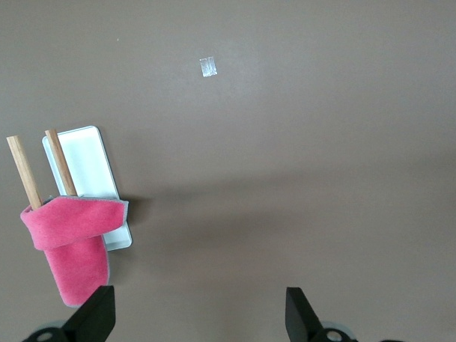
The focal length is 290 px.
<question>To grab the cloth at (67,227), do I steer left or right?</question>
<answer>Confirmed: left.</answer>
<question>How far past the fingertips, in the pointing direction, is the cloth?</question>
<answer>Roughly 260 millimeters ahead of the tips.</answer>
